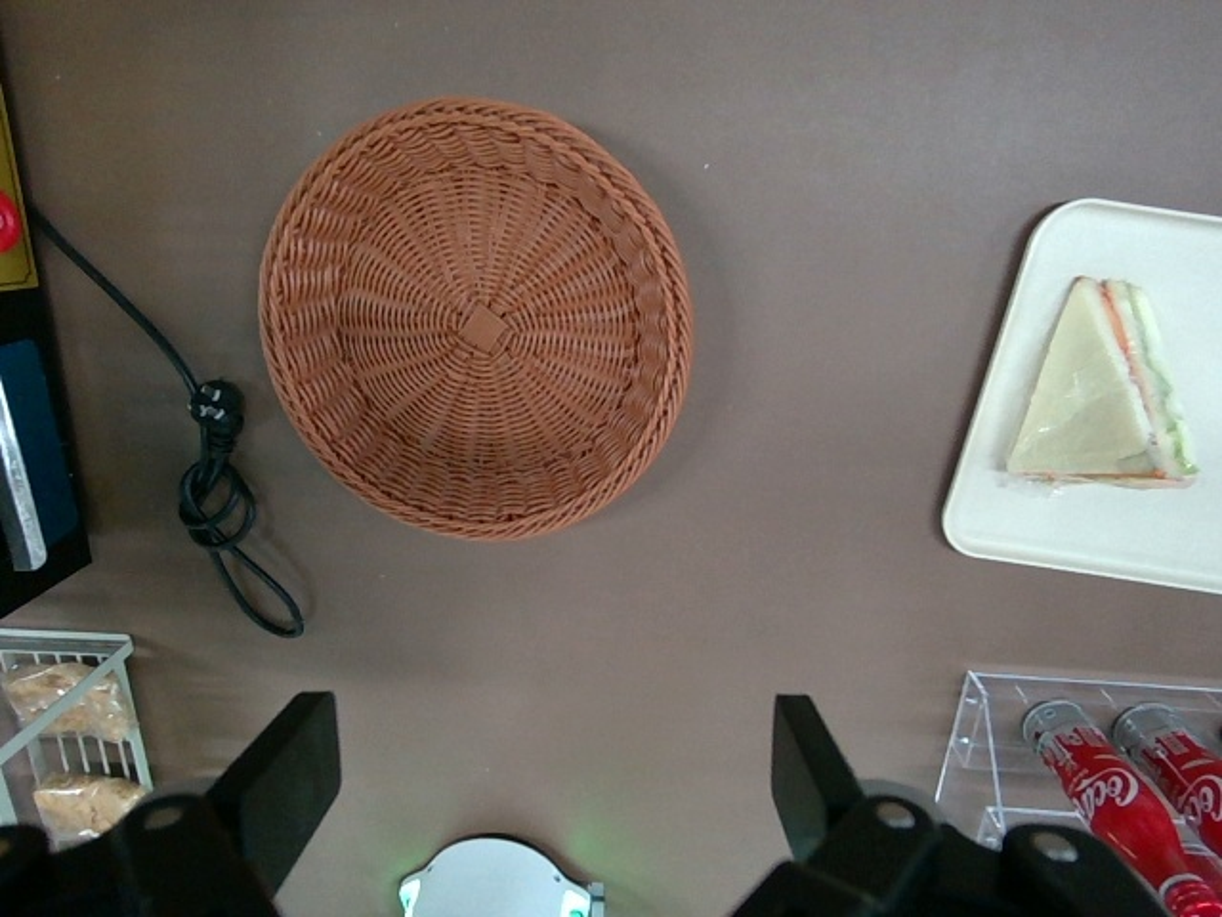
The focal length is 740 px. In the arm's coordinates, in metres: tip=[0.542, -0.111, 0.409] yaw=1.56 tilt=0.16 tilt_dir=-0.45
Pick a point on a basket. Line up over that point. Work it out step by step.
Basket: at (480, 316)
Spot straight below the gripper: (633, 374)
Error right in the picture ~ -0.107 m
Error up in the picture ~ 0.043 m
Picture right, in the arm's axes = (cos(yaw), sin(yaw)) = (cos(1.56), sin(1.56)) = (0.011, 1.000)
Picture up, in the arm's axes = (-sin(yaw), cos(yaw)) = (-1.000, 0.011)
Move = error right * picture right + error up * picture up = -0.107 * (0.011, 1.000) + 0.043 * (-1.000, 0.011) = (-0.044, -0.107) m
Target = tip + move = (0.542, -0.111) + (-0.044, -0.107) = (0.498, -0.218) m
Length of the move = sqrt((-0.044)**2 + (-0.107)**2) = 0.116 m
Already lined up (within 0.02 m)? 0.116 >= 0.02, so no
